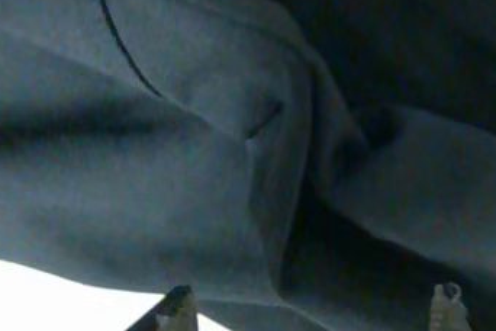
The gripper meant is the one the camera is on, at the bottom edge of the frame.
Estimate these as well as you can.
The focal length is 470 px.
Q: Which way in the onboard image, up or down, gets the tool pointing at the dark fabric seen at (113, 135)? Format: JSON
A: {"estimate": "up"}
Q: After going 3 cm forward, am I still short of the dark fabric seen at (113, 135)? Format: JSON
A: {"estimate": true}
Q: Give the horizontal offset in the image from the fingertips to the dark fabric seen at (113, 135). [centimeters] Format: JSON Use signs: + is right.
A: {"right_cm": -5.2}
